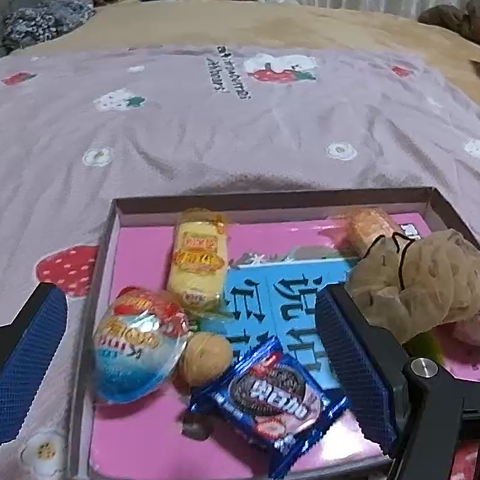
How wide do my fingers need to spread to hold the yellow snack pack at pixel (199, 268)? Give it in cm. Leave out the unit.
3.9
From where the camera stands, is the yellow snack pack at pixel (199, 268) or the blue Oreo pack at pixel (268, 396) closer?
blue Oreo pack
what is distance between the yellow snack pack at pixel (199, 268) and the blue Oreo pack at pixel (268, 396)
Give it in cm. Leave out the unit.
10.5
